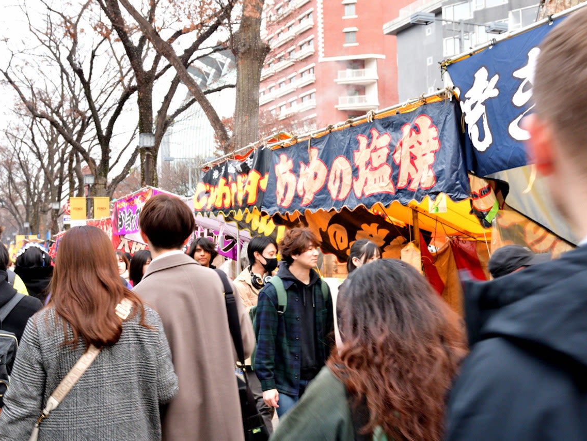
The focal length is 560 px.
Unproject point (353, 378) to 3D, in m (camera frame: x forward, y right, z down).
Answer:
(1.63, 0.18, 0.46)

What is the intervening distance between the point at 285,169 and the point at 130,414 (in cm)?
521

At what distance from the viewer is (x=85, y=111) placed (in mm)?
24298

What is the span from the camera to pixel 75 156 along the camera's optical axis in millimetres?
30199

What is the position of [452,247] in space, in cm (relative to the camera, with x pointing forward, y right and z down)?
(759, 216, 36)

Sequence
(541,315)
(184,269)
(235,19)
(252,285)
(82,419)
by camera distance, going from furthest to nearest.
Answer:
1. (235,19)
2. (252,285)
3. (184,269)
4. (82,419)
5. (541,315)

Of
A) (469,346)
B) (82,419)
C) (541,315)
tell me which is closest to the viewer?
(541,315)

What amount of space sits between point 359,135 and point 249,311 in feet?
7.85

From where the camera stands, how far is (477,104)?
15.9ft

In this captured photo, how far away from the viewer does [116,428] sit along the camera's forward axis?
242 cm

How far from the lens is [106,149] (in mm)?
20248

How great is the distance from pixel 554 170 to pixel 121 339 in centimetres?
209

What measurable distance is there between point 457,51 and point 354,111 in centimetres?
2032

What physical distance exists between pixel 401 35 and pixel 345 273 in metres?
39.9

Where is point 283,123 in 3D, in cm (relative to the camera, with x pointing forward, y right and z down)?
(4184, -74, -726)

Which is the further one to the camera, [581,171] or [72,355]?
[72,355]

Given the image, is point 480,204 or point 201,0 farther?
point 201,0

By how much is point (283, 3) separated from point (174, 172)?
29.3 meters

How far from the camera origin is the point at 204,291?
10.0 ft

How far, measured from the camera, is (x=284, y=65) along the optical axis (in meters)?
53.8

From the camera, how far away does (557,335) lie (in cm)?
71

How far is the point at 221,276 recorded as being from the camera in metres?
3.29

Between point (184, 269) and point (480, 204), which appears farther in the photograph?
point (480, 204)
